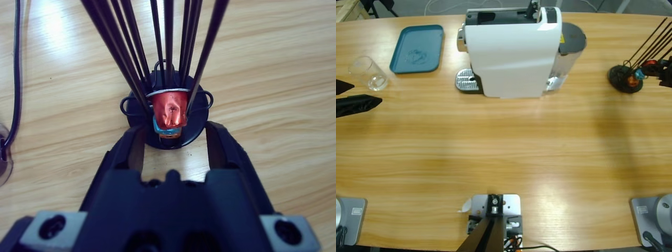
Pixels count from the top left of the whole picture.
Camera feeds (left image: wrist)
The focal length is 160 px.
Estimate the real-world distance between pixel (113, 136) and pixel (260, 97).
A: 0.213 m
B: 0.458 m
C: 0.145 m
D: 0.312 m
A
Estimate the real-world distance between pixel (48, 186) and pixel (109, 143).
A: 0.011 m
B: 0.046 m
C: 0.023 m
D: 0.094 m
D
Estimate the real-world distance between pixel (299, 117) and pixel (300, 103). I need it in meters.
0.020 m.
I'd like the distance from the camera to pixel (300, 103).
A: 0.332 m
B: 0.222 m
B
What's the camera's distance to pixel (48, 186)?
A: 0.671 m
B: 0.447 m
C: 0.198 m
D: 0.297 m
C
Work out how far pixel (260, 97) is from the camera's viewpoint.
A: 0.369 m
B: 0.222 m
B
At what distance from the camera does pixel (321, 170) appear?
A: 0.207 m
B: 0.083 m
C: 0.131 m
A
